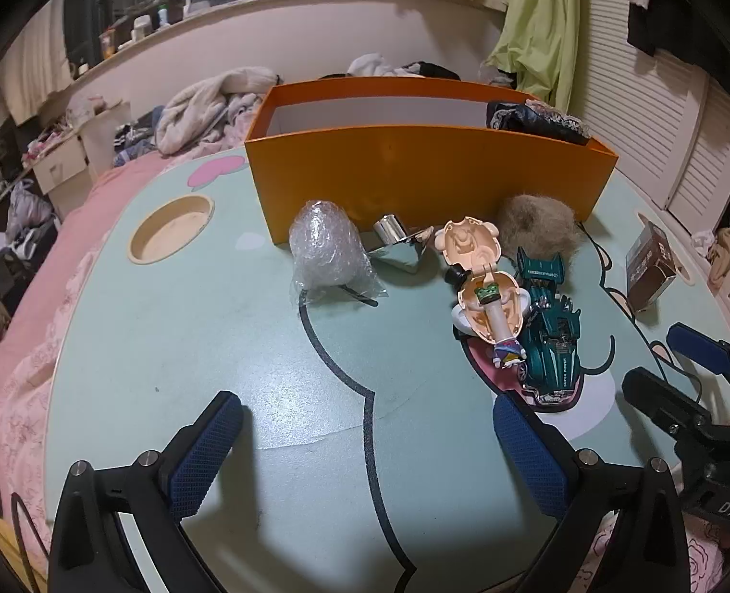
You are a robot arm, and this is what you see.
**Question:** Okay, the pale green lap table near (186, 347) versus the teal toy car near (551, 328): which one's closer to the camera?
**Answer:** Between the teal toy car near (551, 328) and the pale green lap table near (186, 347), the nearer to the camera turns out to be the teal toy car.

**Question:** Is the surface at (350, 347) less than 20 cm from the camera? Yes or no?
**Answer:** Yes.

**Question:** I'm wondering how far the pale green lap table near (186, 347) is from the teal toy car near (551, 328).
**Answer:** The segment joining the teal toy car near (551, 328) and the pale green lap table near (186, 347) has a length of 16.8 cm.

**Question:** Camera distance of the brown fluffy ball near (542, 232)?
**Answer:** The distance from the camera to the brown fluffy ball near (542, 232) is 12.6 cm.

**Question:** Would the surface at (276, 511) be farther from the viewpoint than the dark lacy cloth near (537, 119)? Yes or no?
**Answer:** No.

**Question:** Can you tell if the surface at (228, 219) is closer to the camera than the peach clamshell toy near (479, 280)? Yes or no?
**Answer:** No.

